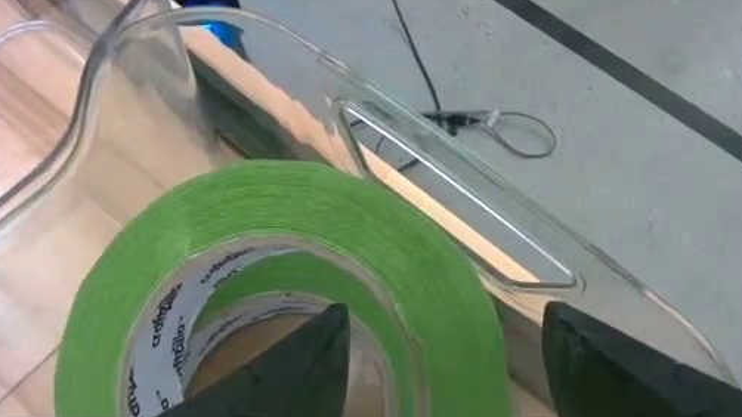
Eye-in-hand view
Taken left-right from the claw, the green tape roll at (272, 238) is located 4 cm to the left.
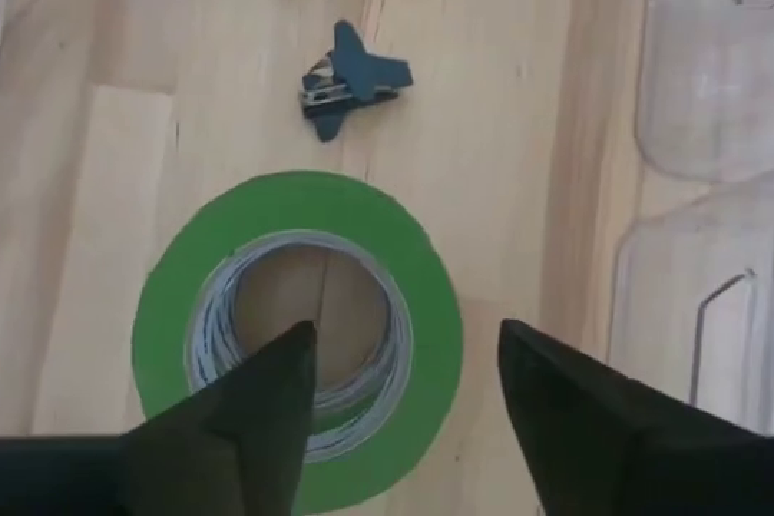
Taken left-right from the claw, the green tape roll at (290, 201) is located 4 cm to the left.
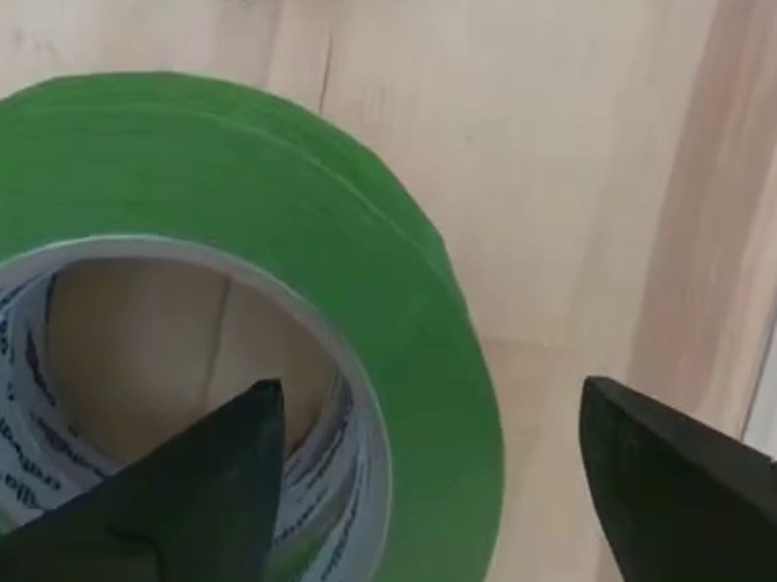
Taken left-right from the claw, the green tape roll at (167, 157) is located 4 cm to the left.
